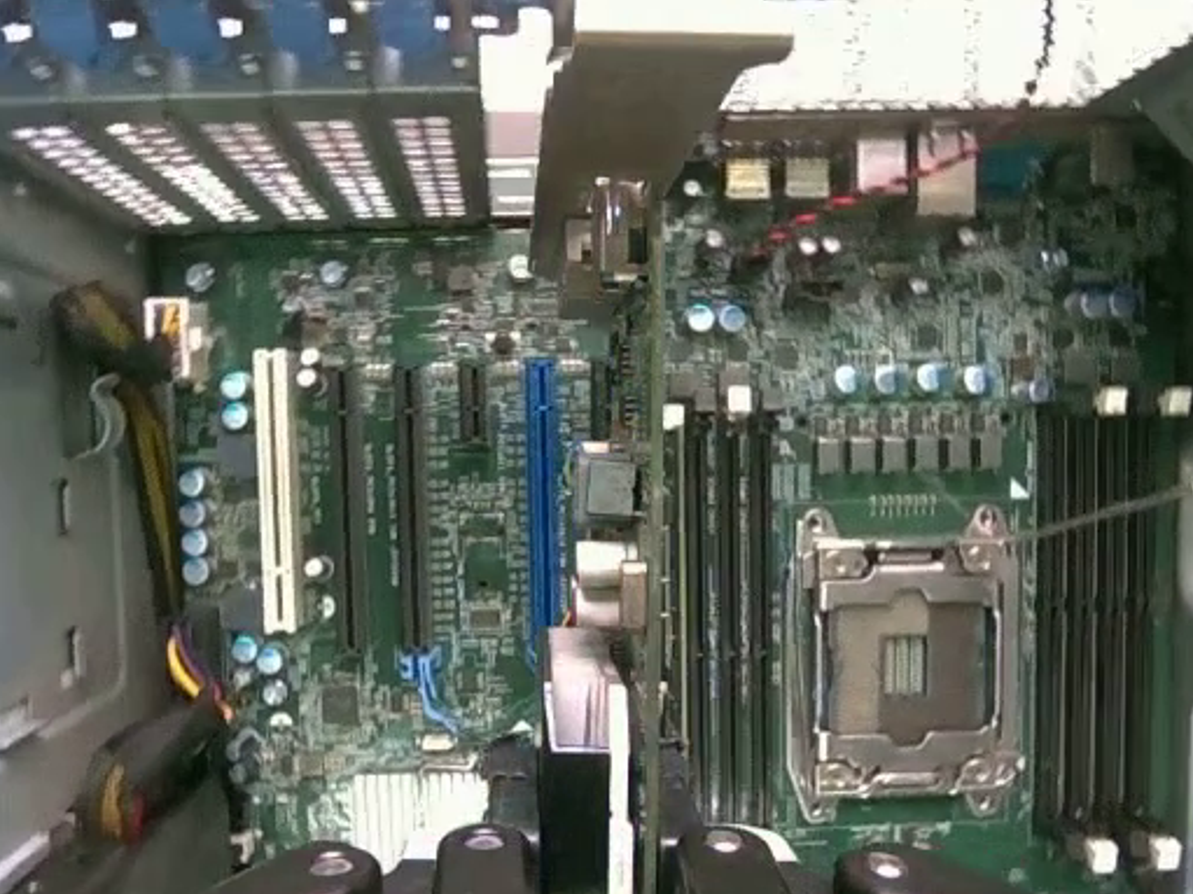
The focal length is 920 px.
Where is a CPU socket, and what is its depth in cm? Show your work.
Pixel: (904, 706)
Edge pixels: (903, 541), (907, 795)
Size in pixels = √((907 − 903)² + (795 − 541)²) = 254 px
Real size ≈ 8.2 cm
Depth = focal length × real size ÷ size in pixels = 920 × 8.2 ÷ 254 = 29.7 cm
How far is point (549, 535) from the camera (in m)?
0.289
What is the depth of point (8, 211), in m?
0.209
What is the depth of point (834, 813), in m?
0.298
